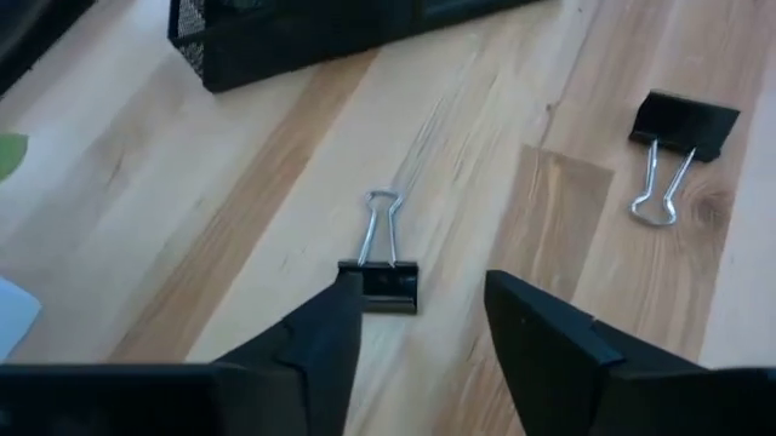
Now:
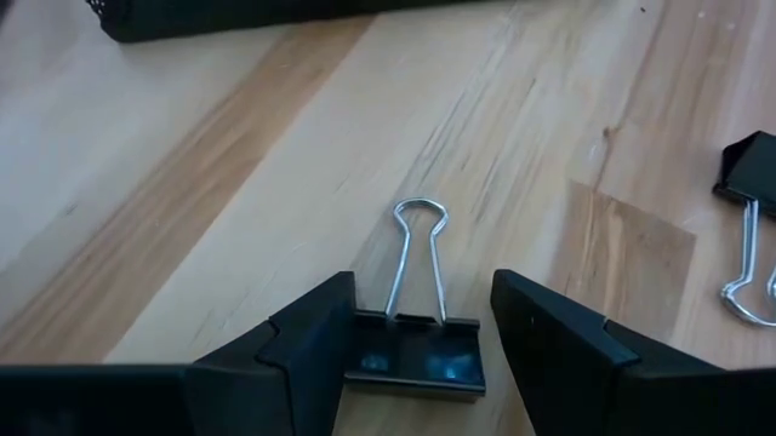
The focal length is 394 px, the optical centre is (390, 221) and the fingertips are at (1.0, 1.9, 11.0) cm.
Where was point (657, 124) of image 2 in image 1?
[589, 94]
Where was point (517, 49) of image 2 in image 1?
[483, 56]
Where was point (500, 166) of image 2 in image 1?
[470, 142]
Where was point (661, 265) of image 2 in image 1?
[587, 194]
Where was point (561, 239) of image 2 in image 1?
[515, 185]
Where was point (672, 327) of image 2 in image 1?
[592, 234]
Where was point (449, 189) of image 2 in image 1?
[435, 165]
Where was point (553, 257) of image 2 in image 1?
[508, 198]
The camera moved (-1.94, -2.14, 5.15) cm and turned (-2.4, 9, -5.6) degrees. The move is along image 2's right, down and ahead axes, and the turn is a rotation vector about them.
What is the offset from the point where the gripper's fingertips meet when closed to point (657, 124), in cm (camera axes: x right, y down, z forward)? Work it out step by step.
Match in image 1: (589, 94)
Lens distortion: small
Without the rotation = (589, 94) rotated by (2.4, -9, 5.6) degrees = (530, 101)
Shift in x = 530 − 657 = -127 px
Pixels from centre = 530 − 390 = 140 px
Depth = (focal length × move right − pixels from centre × move ahead) ÷ shift = (394 × (-1.94) − 140 × 5.15) ÷ (-127) = (-764.36 − 721) ÷ (-127) = -1485.36 ÷ (-127) = 11.7 cm
Right of the camera = (x − centre x) × depth ÷ focal length = (657 − 390) × 11.7 ÷ 394 = 7.9 cm
Down from the camera = (y − centre y) × depth ÷ focal length = (124 − 221) × 11.7 ÷ 394 = -2.9 cm
From the fingertips = (right, down, depth) − fingertips = (7.9, -2.9, 11.7) − (1.0, 1.9, 11.0) = (6.9, -4.8, 0.7) cm
Between the fingers? no
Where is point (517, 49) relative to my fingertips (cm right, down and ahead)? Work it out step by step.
Match in image 1: (483, 56)
Lens distortion: small
Without the rotation = (483, 56) rotated by (2.4, -9, 5.6) degrees = (437, 48)
Shift in x = 437 − 517 = -80 px
Pixels from centre = 437 − 390 = 47 px
Depth = (focal length × move right − pixels from centre × move ahead) ÷ shift = (394 × (-1.94) − 47 × 5.15) ÷ (-80) = (-764.36 − 242.05) ÷ (-80) = -1006.41 ÷ (-80) = 12.6 cm
Right of the camera = (x − centre x) × depth ÷ focal length = (517 − 390) × 12.6 ÷ 394 = 4.1 cm
Down from the camera = (y − centre y) × depth ÷ focal length = (49 − 221) × 12.6 ÷ 394 = -5.5 cm
From the fingertips = (right, down, depth) − fingertips = (4.1, -5.5, 12.6) − (1.0, 1.9, 11.0) = (3.1, -7.4, 1.6) cm
Between the fingers? no
